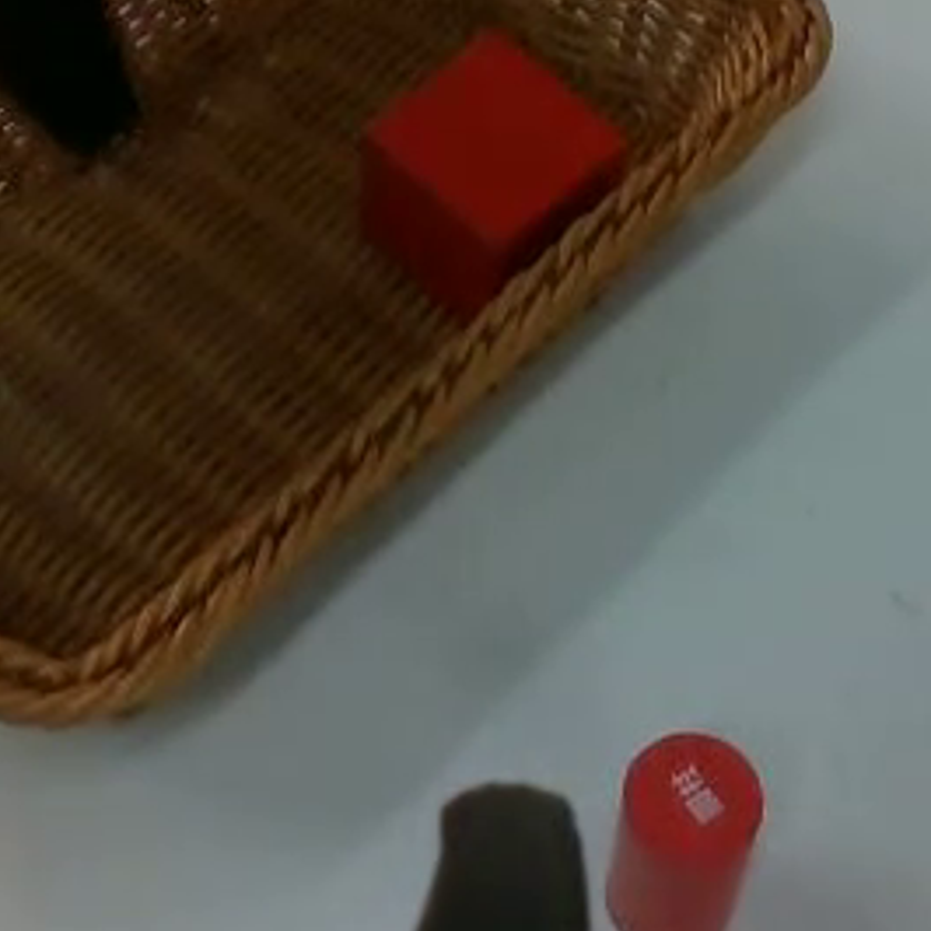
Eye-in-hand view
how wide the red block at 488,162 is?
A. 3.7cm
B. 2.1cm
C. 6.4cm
C.
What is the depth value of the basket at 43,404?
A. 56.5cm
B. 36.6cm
A.
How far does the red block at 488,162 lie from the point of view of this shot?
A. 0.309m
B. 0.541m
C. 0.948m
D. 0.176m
B.
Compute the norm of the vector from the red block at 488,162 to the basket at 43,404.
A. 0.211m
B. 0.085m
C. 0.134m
C.
